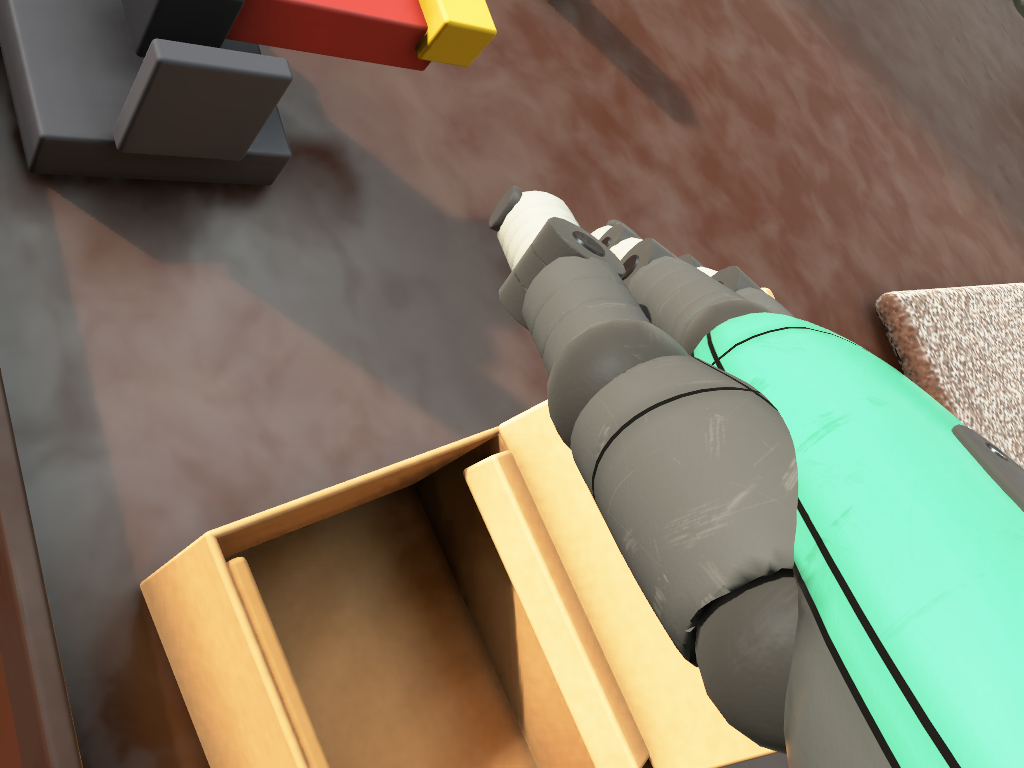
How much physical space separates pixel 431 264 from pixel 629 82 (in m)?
0.265

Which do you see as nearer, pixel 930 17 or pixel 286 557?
pixel 286 557

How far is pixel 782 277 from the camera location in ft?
2.095

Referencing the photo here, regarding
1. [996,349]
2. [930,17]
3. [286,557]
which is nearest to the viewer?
[286,557]

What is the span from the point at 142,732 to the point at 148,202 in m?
0.204

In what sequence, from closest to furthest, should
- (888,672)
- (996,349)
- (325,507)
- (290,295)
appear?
(888,672), (325,507), (290,295), (996,349)

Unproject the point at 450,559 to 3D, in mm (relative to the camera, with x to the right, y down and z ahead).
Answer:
(-26, 74, 369)

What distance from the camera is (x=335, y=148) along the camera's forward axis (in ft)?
1.409

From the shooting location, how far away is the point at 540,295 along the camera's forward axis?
14.6 cm

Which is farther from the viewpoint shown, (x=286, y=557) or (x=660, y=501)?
(x=286, y=557)

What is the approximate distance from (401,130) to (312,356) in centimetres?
15.2

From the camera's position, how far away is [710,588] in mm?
97

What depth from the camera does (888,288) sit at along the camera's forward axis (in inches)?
28.97

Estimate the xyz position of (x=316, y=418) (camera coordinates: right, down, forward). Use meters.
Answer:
(-0.082, 0.014, 0.366)

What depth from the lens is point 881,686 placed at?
3.05 inches

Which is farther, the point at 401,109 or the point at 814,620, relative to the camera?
the point at 401,109

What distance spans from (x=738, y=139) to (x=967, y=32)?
2.378 ft

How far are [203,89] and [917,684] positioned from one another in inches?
12.04

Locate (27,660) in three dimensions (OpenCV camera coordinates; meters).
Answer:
(-0.142, 0.081, 0.256)

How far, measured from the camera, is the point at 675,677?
303 millimetres

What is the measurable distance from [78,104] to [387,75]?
7.21 inches

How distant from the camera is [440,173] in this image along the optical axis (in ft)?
1.532

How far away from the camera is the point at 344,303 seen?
15.63 inches
